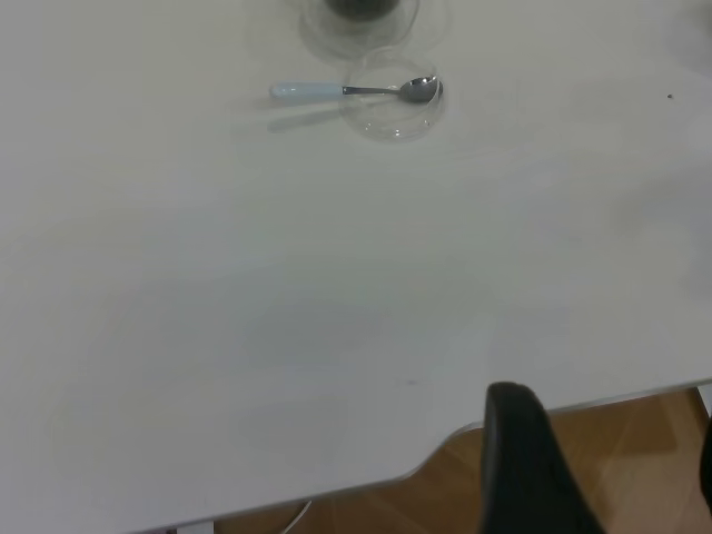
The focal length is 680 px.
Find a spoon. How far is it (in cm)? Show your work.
Pixel: (418, 91)
Endpoints: (270, 90), (442, 90)
Size in the image = 442 - 270 = 172 px
Physical size ≈ 14.7 cm
Distance from the camera = focal length × physical size / size in the image = 680 × 14.7 / 172 = 58.1 cm
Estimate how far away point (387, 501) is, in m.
1.36
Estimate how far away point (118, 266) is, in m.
0.52
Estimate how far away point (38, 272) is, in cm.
51.7
